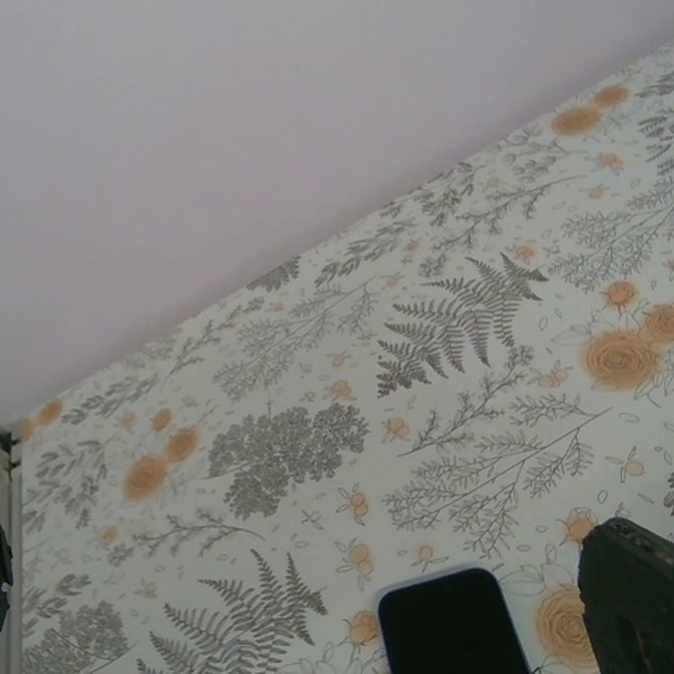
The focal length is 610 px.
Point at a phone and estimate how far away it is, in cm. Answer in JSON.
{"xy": [450, 632], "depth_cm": 33.5}
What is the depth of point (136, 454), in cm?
51.7
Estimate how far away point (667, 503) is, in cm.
33.4
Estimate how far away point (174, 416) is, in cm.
52.7
